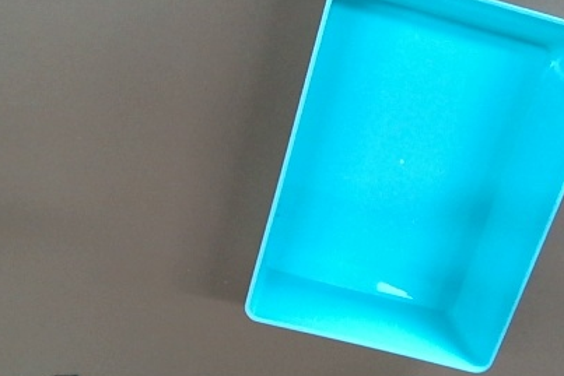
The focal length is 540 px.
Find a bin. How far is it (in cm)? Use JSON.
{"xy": [431, 157], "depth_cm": 55.4}
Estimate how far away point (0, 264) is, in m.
0.594
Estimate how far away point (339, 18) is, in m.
0.518
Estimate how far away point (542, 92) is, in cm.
51.4
